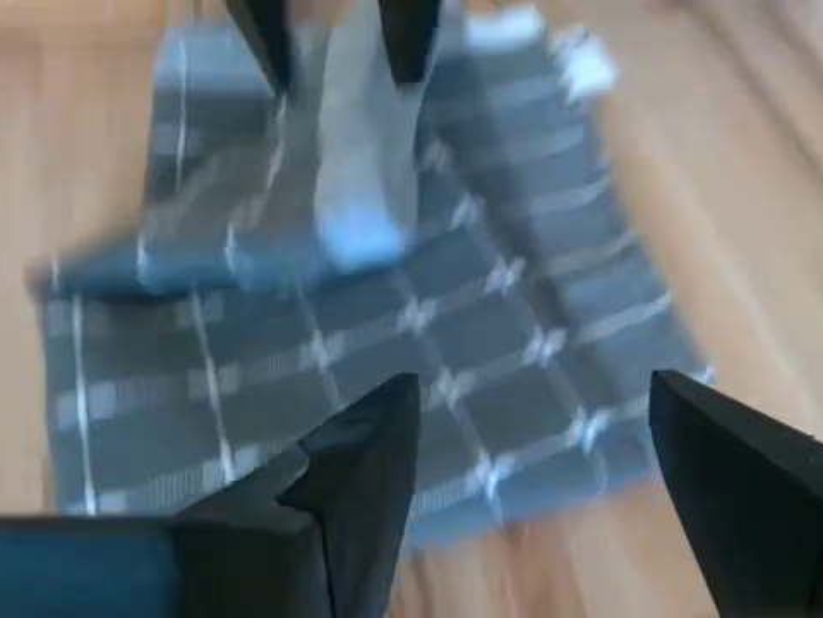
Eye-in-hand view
Operator: Find the offset of the white tag at pixel (580, 50) from the fingertip point, expressed in the gripper frame. [centimeters] Return JSON. Count left and up and forward as positive.
Robot: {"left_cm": -3.8, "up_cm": 8.1, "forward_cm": 21.6}
Operator: What is the remaining forward travel for the fingers to reach the cloth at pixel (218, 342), in centimeters? Return JSON.
Robot: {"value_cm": 8.7}
Operator: Measure the sideways offset of the cloth from the jaws. [centimeters] Return JSON. Use signs: + is left.
Robot: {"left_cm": 10.6}
